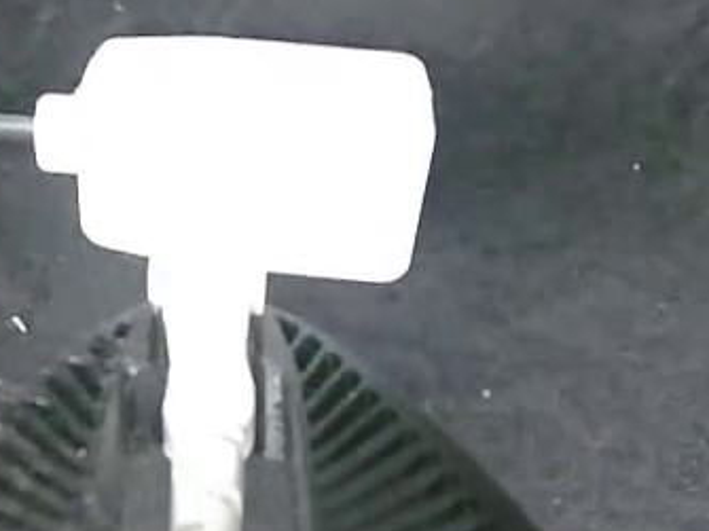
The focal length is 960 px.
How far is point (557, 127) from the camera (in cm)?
14.6
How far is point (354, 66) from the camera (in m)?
0.130
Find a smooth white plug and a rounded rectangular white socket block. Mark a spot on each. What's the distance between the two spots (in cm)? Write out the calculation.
Smooth white plug: at (206, 453), depth: about 11.8 cm
Rounded rectangular white socket block: at (255, 157), depth: about 12.5 cm
Offset in the image plane: about 3.7 cm
Depth offset = 12.5 - 11.8 = 0.7 cm
Straight-line distance = sqrt(offset in the image plane^2 + depth offset^2) = sqrt(3.7^2 + 0.7^2) = 3.8 cm
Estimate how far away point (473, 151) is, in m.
0.149
